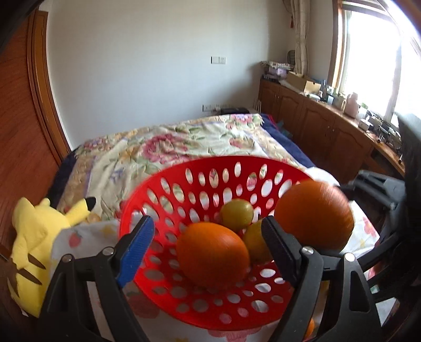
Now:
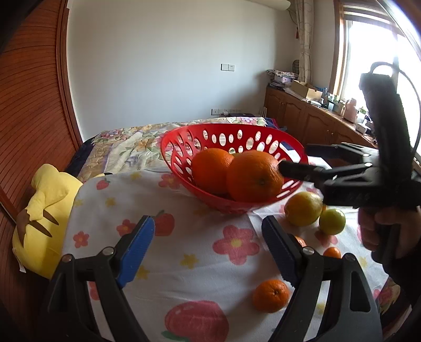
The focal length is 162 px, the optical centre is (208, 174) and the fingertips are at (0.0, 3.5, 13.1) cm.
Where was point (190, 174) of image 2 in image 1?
[173, 243]
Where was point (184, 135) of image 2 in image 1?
[159, 187]
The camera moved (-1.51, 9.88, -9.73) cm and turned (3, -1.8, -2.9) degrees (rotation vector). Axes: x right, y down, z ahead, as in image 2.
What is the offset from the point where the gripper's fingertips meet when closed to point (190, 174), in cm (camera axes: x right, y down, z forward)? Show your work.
In image 1: (173, 243)
Lens distortion: small
Corrected for the turn = (173, 243) rotated by (-3, 1.8, 2.9) degrees = (174, 251)
Disparity in y = 251 - 174 = 77 px
Pixels from centre = 251 - 174 = 77 px
Depth = (focal length × move down - pixels from centre × move ahead) / disparity = (162 × 9.88 - 77 × (-9.73)) / 77 = (1600.56 - (-749.21)) / 77 = 2349.77 / 77 = 30.5 cm
Right of the camera = (x - centre x) × depth / focal length = (190 - 208) × 30.5 / 162 = -3.4 cm
Down from the camera = (y - centre y) × depth / focal length = (174 - 174) × 30.5 / 162 = 0.0 cm
From the fingertips = (right, down, depth) - fingertips = (-3.4, 0.0, 30.5) - (0.0, 3.5, 13.1) = (-3.4, -3.5, 17.4) cm
Between the fingers? no
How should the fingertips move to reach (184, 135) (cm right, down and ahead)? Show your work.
In image 1: (159, 187)
Lens distortion: small
Corrected for the turn = (159, 187) rotated by (-3, 1.8, 2.9) degrees = (163, 193)
Disparity in y = 193 - 135 = 58 px
Pixels from centre = 193 - 174 = 19 px
Depth = (focal length × move down - pixels from centre × move ahead) / disparity = (162 × 9.88 - 19 × (-9.73)) / 58 = (1600.56 - (-184.87)) / 58 = 1785.43 / 58 = 30.8 cm
Right of the camera ≈ -4.7 cm
Down from the camera ≈ -7.5 cm
From the fingertips = (right, down, depth) - fingertips = (-4.7, -7.5, 30.8) - (0.0, 3.5, 13.1) = (-4.7, -11.0, 17.7) cm
Between the fingers? no
